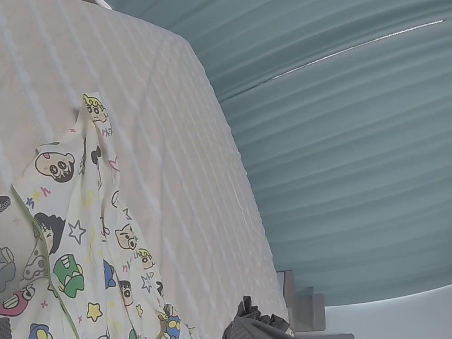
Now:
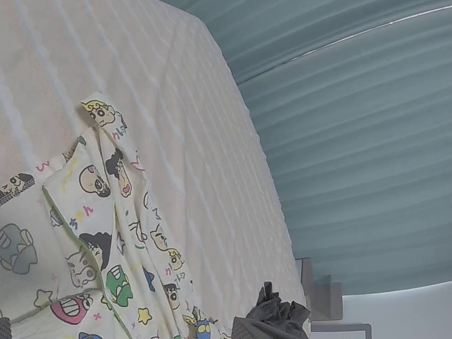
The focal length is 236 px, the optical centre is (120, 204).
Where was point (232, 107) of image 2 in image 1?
[213, 126]
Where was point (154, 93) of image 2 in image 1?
[133, 116]
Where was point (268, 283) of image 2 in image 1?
[247, 297]
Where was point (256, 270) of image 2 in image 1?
[234, 285]
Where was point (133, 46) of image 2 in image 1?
[115, 69]
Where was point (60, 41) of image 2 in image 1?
[42, 66]
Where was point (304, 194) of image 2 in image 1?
[284, 208]
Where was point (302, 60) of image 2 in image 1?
[283, 79]
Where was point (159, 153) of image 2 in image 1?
[136, 175]
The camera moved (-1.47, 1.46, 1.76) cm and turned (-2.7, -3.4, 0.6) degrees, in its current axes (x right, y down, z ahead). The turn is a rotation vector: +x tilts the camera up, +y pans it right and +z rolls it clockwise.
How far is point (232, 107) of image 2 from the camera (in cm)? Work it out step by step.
Match in image 1: (213, 126)
Lens distortion: too large to triangulate
Depth by eye: about 78.6 cm
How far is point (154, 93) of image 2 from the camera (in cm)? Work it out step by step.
Match in image 1: (133, 116)
Lens distortion: too large to triangulate
Depth by eye: about 42.4 cm
